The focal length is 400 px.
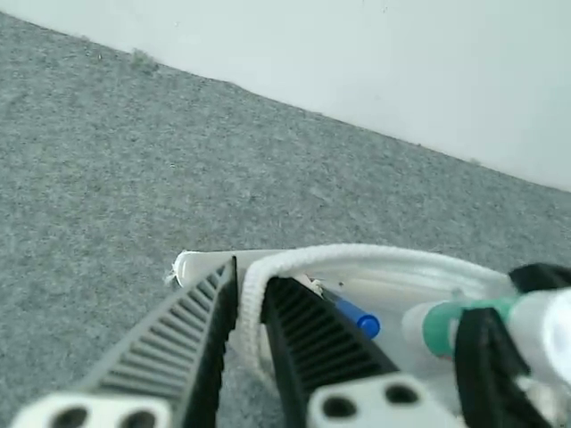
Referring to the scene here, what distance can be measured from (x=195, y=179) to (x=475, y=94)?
277 millimetres

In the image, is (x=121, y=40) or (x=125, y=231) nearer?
(x=125, y=231)

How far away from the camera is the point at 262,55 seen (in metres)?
0.393

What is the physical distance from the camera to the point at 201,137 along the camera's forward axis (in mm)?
369

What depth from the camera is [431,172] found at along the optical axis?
0.407m

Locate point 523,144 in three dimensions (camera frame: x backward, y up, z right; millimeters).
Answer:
(-413, 73, 244)

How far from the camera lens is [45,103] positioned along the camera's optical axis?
356 millimetres

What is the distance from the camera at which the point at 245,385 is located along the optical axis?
25.4 cm

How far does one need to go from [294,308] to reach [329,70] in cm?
33.2

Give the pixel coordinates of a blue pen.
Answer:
[359, 316]

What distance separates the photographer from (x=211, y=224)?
0.318 metres

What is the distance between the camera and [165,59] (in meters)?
0.412

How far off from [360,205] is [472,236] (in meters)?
0.105

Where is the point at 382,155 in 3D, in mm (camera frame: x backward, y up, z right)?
(-405, 61, 99)

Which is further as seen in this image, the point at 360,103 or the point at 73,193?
the point at 360,103

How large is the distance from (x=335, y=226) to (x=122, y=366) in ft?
0.881

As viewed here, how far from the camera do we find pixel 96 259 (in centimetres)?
28.3
